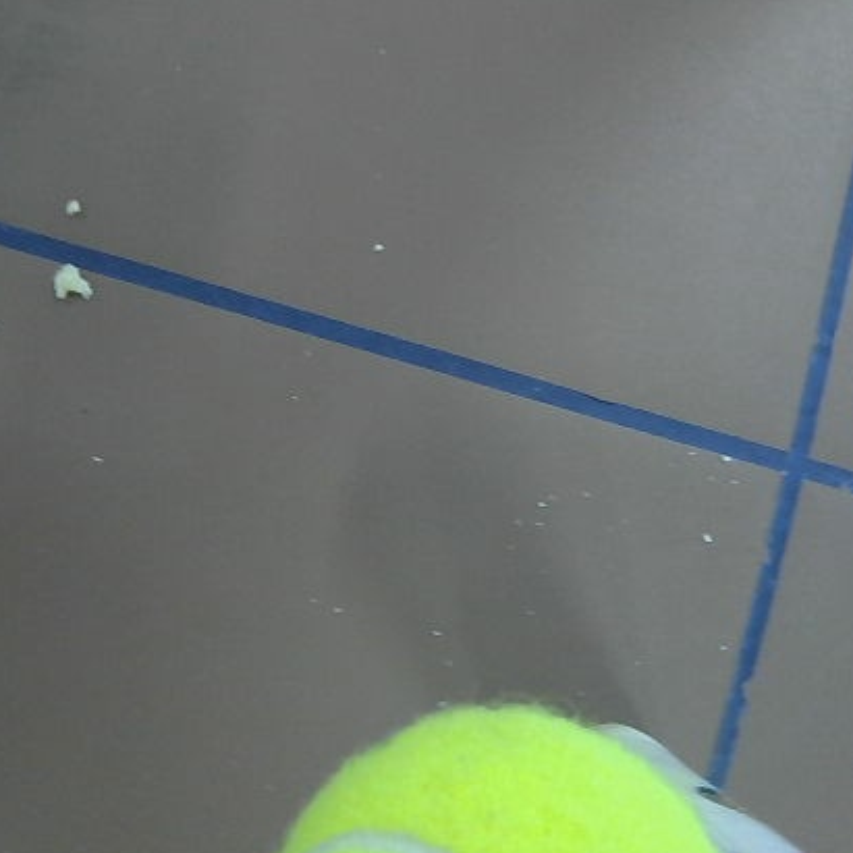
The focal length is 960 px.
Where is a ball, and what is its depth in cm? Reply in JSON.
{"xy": [486, 812], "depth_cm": 15.0}
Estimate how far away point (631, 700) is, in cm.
43.4
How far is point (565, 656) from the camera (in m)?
0.433
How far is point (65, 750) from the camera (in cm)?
41.2
